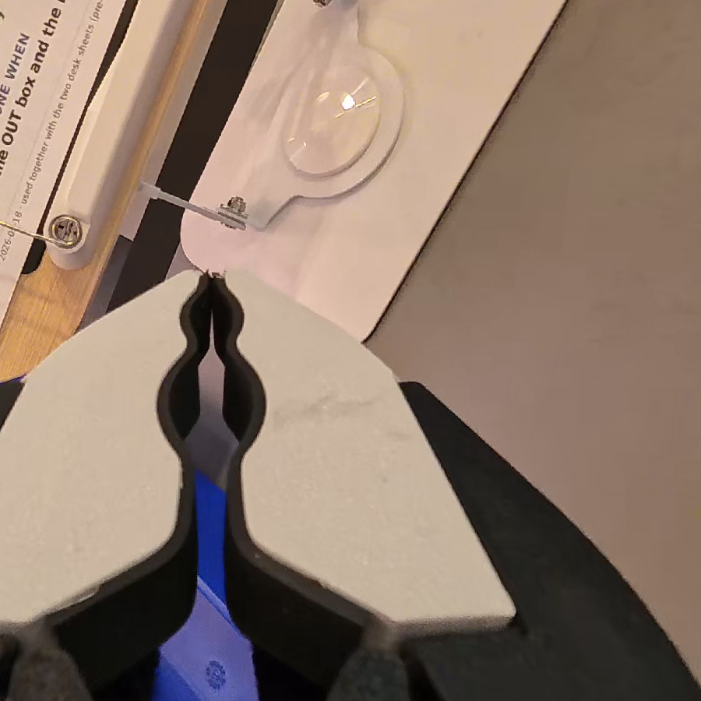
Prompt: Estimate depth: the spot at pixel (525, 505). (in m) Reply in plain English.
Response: The range from the camera to the spot at pixel (525, 505) is 0.082 m.

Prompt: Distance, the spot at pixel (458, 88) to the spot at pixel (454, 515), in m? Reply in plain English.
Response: The actual distance between the spot at pixel (458, 88) and the spot at pixel (454, 515) is close to 0.290 m.

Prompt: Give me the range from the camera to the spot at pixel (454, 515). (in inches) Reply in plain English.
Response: Looking through the camera, the spot at pixel (454, 515) is about 3.1 in away.

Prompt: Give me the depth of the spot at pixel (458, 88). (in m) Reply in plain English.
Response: The z-distance from the camera to the spot at pixel (458, 88) is 0.325 m.

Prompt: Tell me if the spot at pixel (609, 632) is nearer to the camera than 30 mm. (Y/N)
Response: N

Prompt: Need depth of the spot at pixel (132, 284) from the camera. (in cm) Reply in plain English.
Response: From the lens, the spot at pixel (132, 284) is about 43.5 cm away.

